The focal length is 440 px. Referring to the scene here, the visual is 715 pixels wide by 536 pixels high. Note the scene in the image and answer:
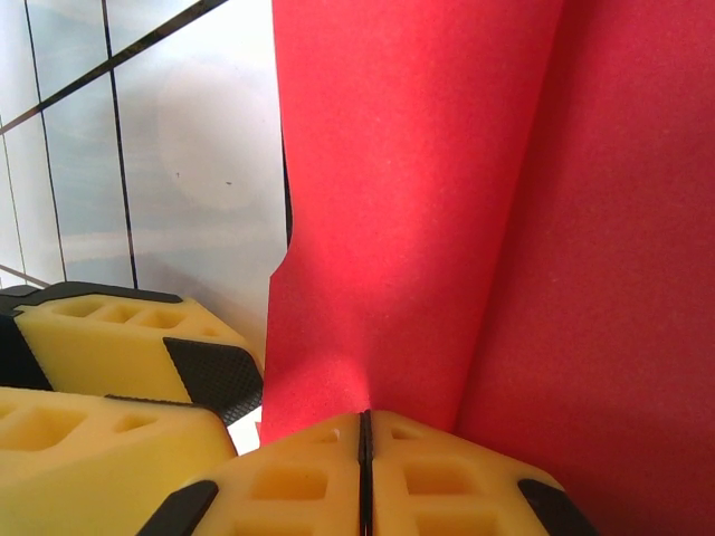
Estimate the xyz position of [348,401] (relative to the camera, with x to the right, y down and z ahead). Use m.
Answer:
(-0.002, 0.029, 0.098)

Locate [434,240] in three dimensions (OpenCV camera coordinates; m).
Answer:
(0.013, -0.005, 0.075)

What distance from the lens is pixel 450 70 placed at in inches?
2.62

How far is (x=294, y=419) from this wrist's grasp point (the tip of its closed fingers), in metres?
0.025

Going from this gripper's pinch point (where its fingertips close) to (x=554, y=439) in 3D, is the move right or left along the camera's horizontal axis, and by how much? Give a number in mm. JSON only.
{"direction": "right", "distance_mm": 29}

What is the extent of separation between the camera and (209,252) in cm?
13.3

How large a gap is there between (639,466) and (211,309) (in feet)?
0.376

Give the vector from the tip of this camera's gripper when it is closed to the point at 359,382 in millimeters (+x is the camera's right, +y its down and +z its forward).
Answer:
(-2, -11, 1)

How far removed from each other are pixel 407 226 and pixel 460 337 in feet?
0.071

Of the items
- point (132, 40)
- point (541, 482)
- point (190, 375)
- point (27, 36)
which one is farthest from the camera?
point (27, 36)

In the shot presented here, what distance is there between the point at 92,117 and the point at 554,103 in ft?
0.614

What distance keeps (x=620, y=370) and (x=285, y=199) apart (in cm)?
7.6

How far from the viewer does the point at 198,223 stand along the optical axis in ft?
0.443

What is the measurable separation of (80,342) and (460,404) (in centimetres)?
9.1

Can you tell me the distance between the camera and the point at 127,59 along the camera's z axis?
15.2cm

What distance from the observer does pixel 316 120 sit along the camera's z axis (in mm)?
89

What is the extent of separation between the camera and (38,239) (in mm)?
271

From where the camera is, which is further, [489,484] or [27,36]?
[27,36]

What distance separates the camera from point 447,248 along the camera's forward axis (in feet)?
0.243

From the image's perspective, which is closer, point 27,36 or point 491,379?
point 491,379

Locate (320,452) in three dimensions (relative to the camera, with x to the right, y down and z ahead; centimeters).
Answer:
(-0.6, 2.9, 7.1)

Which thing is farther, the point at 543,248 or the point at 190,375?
the point at 190,375

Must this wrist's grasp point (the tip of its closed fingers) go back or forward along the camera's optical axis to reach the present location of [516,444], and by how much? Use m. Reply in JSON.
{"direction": "back", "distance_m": 0.019}

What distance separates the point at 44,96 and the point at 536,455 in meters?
0.269

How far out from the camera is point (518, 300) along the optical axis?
2.77 inches

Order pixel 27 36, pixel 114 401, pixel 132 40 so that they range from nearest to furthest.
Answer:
pixel 114 401 → pixel 132 40 → pixel 27 36

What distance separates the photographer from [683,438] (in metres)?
0.058
